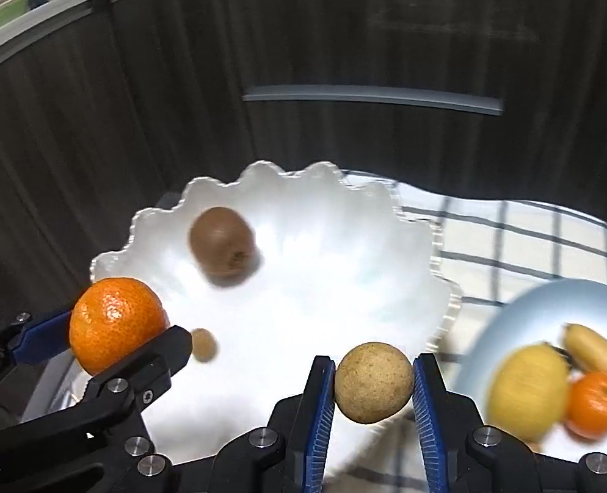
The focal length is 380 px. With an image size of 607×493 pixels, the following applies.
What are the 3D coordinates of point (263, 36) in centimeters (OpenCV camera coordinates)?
(-10.6, -46.2, 74.0)

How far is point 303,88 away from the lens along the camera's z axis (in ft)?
2.652

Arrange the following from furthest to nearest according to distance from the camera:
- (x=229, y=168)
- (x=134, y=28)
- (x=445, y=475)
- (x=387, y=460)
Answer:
(x=229, y=168) > (x=134, y=28) > (x=387, y=460) > (x=445, y=475)

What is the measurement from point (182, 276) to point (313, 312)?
0.132m

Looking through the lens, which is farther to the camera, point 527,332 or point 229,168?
point 229,168

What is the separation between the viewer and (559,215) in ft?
1.117

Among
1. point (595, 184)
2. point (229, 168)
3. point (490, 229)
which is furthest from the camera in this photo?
point (229, 168)

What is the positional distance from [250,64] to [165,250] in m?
0.625

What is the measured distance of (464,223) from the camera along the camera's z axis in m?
0.356

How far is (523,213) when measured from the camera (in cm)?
35.1

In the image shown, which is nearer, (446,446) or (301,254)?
(446,446)

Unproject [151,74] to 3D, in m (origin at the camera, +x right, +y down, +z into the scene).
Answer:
(-0.434, -0.465, 0.898)

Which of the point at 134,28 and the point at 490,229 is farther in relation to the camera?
the point at 134,28

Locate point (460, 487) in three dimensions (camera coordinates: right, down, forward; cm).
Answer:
(2.9, 4.8, 5.9)

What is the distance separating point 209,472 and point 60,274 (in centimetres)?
99.5

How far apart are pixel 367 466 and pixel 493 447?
0.596 feet

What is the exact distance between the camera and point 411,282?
268 mm

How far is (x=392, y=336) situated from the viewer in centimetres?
26.0

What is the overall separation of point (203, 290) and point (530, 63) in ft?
2.281

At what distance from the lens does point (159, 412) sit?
255mm

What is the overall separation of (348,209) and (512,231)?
0.169 meters

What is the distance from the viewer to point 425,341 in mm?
217

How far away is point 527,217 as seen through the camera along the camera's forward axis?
1.137 feet
